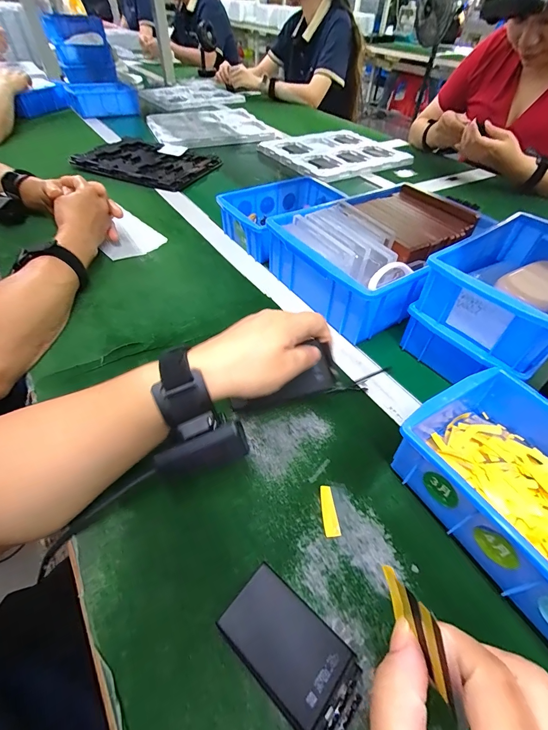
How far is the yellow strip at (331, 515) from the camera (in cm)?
27.2
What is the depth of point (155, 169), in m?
0.764
